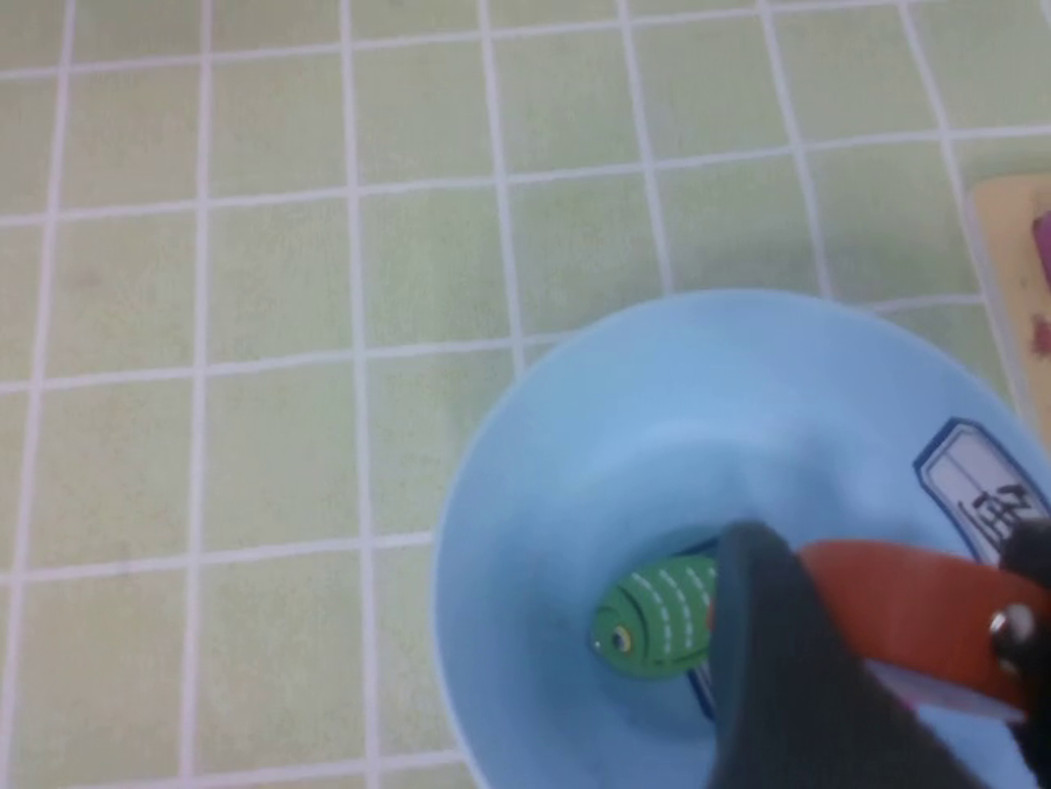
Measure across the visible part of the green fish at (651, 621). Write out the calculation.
Actual size: about 2.4 cm
Edge pixels: (646, 678), (657, 562)
Size in pixels = sqrt((657 - 646)^2 + (678 - 562)^2) = 117 px
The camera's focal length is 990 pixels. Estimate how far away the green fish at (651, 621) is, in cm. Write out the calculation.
Depth = focal length * actual size / size in pixels = 990 * 2.4 / 117 = 20.3 cm
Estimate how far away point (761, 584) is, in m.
0.099
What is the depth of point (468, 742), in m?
0.173
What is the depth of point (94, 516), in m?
0.235
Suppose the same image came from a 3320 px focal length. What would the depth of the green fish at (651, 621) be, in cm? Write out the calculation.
Depth = focal length * actual size / size in pixels = 3320 * 2.4 / 117 = 68.1 cm
